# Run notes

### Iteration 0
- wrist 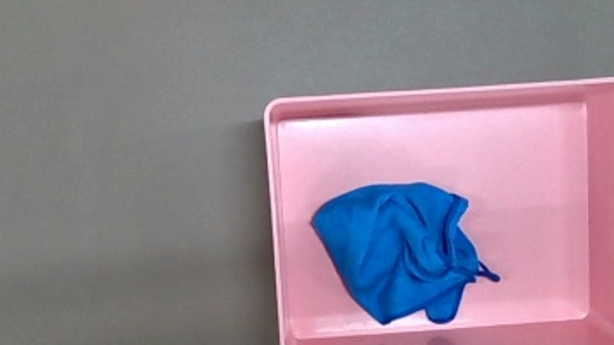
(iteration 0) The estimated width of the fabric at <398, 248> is 12 centimeters.

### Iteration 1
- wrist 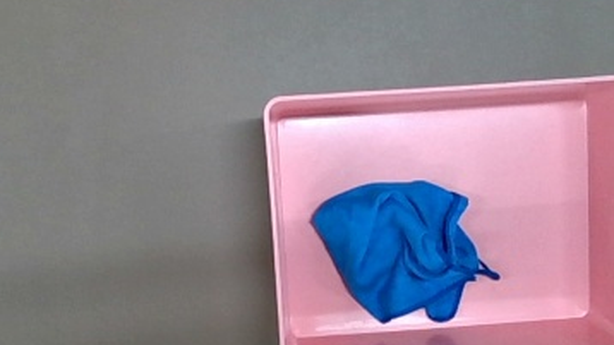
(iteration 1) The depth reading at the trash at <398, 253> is 62 centimeters.
